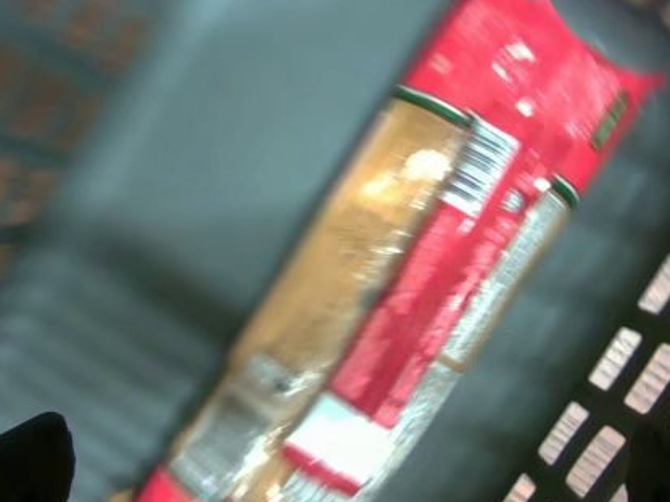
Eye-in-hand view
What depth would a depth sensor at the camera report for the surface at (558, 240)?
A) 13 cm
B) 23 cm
B
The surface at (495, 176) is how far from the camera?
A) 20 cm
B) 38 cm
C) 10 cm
A
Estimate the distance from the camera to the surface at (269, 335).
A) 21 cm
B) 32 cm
A
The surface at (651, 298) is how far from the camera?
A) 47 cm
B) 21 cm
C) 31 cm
B
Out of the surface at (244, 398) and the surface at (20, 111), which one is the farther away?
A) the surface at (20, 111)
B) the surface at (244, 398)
B
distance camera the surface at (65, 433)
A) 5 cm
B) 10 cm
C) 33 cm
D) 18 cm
B
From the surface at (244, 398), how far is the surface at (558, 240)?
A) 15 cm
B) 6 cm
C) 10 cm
A
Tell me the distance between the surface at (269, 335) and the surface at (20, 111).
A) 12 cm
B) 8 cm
A
